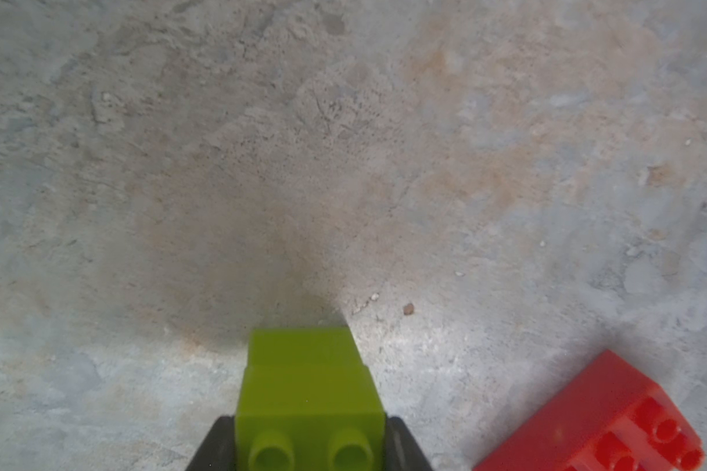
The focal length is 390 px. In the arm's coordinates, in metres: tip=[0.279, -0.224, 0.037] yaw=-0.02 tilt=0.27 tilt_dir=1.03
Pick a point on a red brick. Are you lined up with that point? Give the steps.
Red brick: pixel (587, 453)
Going straight down, the gripper lands at: (314, 431)
Error right in the picture: about 0.086 m
Error up in the picture: about -0.025 m
Picture right, in the arm's axes = (cos(yaw), sin(yaw)) = (cos(-0.02), sin(-0.02)) = (1.000, -0.020)
Picture up, in the arm's axes = (-sin(yaw), cos(yaw)) = (0.020, 1.000)
Move = error right * picture right + error up * picture up = 0.086 * (1.000, -0.020) + (-0.025) * (0.020, 1.000) = (0.085, -0.027) m
Goal = tip + move = (0.279, -0.224) + (0.085, -0.027) = (0.364, -0.251) m
Length of the move = sqrt(0.085^2 + (-0.027)^2) = 0.089 m
Lined up (within 0.02 m)? 0.089 >= 0.02, so no
